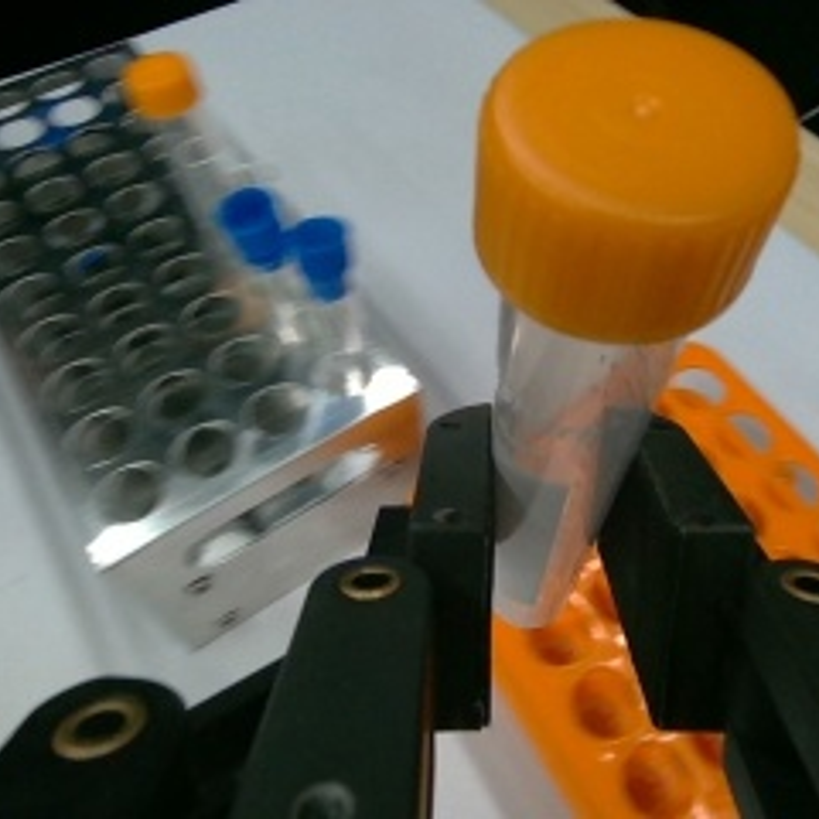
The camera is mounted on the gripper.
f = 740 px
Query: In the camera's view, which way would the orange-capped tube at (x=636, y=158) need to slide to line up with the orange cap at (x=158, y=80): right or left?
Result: left
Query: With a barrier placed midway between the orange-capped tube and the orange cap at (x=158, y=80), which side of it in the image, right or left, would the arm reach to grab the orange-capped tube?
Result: right
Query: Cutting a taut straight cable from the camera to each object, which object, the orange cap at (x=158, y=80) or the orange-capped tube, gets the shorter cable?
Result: the orange-capped tube
